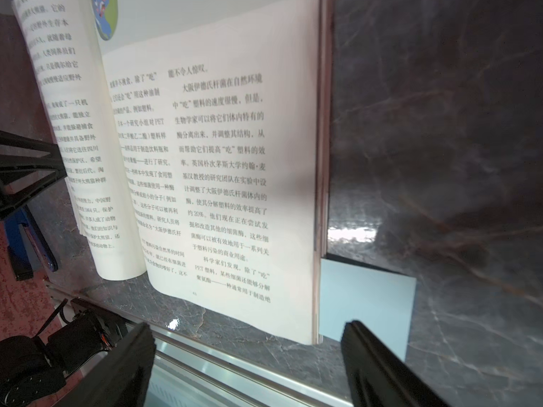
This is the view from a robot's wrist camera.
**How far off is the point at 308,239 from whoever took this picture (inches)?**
5.6

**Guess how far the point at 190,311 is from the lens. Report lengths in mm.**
237

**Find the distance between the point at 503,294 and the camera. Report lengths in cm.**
11.1

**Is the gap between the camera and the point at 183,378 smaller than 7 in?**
no

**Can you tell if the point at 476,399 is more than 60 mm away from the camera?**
yes

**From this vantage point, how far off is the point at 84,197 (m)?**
0.192

